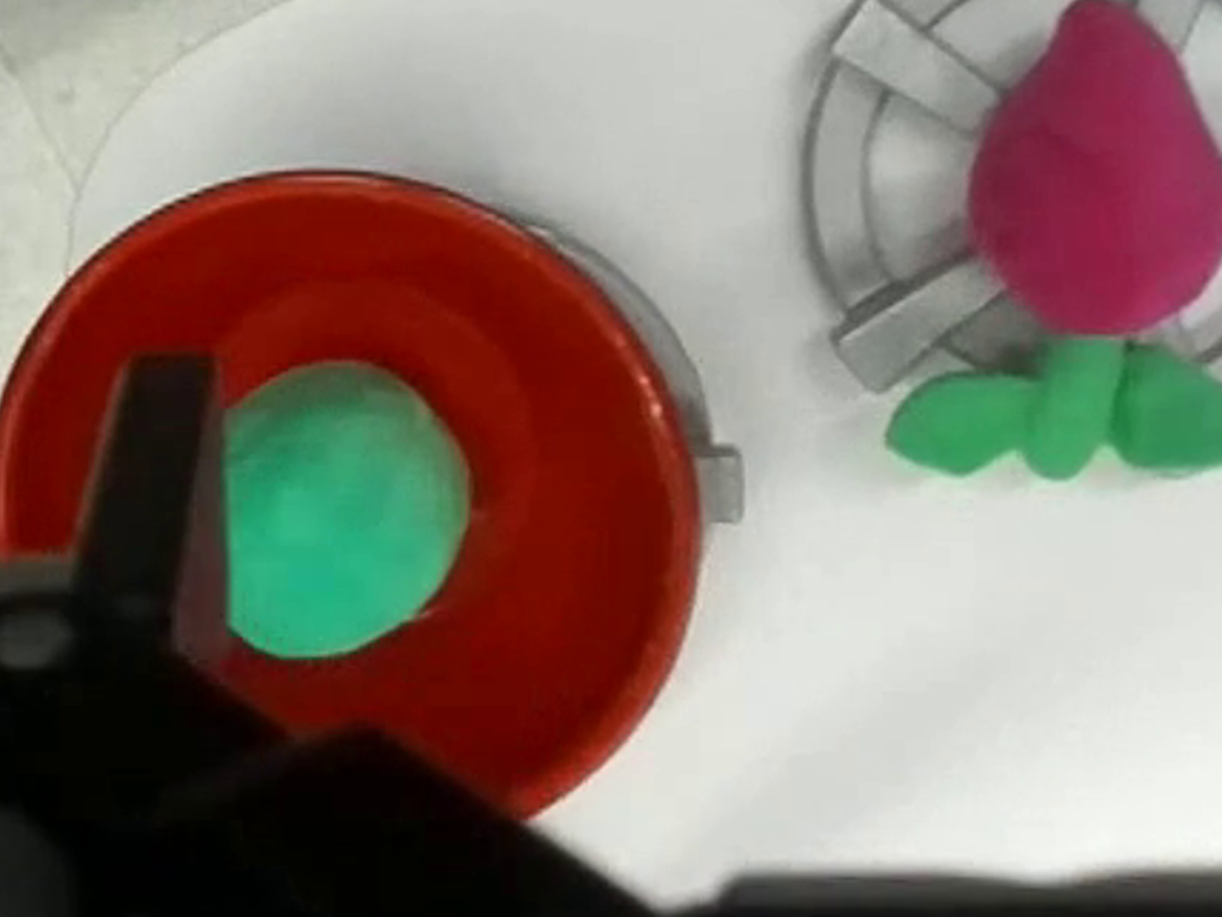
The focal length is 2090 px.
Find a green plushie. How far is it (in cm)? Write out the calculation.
Location: (344, 464)
Endpoints: (346, 364), (346, 652)
Apparent size = 652 - 364 = 288 px
Actual size ≈ 6.4 cm
Distance = focal length · actual size / apparent size = 2090 · 6.4 / 288 = 46.4 cm
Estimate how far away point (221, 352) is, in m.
0.506
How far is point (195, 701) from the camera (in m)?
0.110
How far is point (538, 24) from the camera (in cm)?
51.4
